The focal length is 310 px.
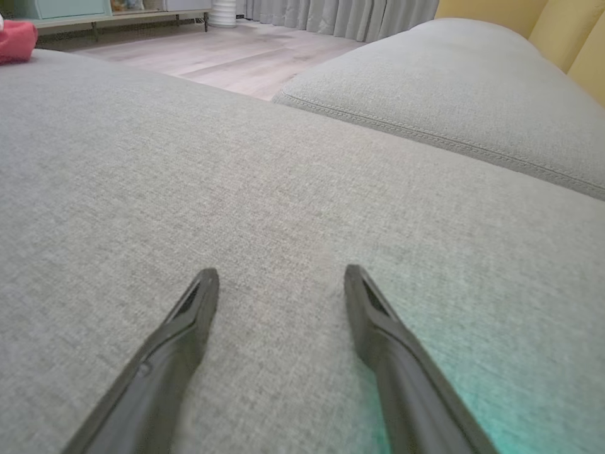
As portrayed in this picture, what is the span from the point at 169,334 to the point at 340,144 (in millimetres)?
167

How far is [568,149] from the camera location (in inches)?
15.24

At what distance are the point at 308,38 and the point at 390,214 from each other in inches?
132.67

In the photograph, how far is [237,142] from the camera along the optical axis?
0.187 m

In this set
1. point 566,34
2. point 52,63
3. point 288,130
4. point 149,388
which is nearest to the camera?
point 149,388

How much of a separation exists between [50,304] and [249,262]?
0.063 metres

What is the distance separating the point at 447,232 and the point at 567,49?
1488 mm

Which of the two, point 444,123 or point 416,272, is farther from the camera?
point 444,123

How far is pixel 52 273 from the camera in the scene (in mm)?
94

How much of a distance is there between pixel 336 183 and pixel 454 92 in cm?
39.3

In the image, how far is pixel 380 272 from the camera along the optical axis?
0.115m

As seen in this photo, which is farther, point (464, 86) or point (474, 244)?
point (464, 86)

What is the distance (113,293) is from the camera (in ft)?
0.299

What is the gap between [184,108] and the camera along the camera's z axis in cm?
22.6

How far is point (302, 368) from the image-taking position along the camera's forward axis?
0.082 meters

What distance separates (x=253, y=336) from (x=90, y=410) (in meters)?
0.044

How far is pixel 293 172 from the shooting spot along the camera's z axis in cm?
16.5

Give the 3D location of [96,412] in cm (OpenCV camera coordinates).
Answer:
(-4.1, 3.7, 5.5)

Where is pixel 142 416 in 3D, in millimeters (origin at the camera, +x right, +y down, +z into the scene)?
(-32, 37, 56)

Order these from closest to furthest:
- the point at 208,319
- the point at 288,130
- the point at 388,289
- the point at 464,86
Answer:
the point at 208,319
the point at 388,289
the point at 288,130
the point at 464,86

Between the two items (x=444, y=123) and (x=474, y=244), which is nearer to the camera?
(x=474, y=244)

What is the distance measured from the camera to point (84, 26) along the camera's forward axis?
201.2 centimetres

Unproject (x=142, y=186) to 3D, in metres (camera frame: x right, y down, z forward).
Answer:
(-0.072, -0.018, 0.136)
